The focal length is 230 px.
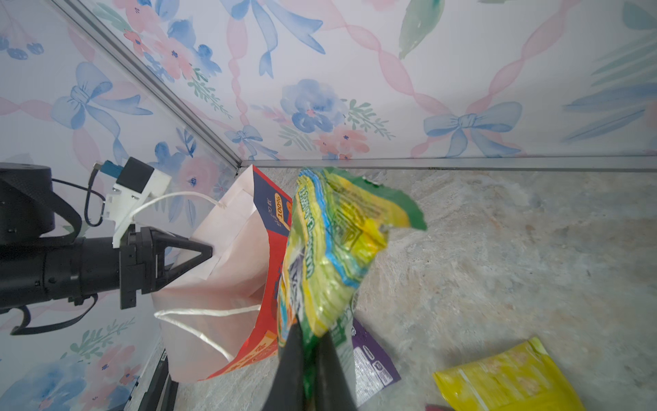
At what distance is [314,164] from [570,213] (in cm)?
50.9

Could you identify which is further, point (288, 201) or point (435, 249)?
point (435, 249)

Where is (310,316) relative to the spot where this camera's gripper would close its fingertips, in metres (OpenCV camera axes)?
(0.001, -0.015, -0.017)

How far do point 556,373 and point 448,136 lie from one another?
0.364m

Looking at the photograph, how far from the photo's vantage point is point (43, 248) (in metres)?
0.231

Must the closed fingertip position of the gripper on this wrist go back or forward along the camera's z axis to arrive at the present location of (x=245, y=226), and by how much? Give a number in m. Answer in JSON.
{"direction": "forward", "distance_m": 0.260}

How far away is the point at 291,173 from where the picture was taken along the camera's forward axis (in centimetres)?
66.7

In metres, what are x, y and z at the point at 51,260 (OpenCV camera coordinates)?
(-0.256, 0.051, 0.228)

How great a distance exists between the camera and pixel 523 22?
28.3 centimetres

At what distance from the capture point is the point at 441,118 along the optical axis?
428 millimetres

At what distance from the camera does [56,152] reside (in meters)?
0.479

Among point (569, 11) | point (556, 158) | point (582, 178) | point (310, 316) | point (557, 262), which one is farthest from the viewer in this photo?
point (556, 158)

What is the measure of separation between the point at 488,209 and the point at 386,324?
26.0cm

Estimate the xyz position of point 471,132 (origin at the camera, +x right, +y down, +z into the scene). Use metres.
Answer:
(0.300, -0.129, 0.430)

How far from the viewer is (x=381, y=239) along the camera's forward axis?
0.066m

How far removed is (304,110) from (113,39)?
1.500 ft

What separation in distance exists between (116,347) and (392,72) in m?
0.866

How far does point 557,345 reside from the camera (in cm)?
30.0

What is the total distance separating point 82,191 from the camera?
1.697 ft

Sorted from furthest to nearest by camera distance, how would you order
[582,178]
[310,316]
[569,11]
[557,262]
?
1. [582,178]
2. [557,262]
3. [569,11]
4. [310,316]

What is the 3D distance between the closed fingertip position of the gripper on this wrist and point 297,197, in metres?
0.063

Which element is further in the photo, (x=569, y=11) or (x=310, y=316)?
(x=569, y=11)

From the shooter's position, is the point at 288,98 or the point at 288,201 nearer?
the point at 288,201

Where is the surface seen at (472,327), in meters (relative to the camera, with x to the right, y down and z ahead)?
(0.241, 0.170, 0.344)

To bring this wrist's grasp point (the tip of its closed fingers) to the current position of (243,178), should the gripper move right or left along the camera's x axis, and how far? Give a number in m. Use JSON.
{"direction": "left", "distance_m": 0.091}

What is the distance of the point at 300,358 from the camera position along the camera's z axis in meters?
0.072

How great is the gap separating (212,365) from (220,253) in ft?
0.474
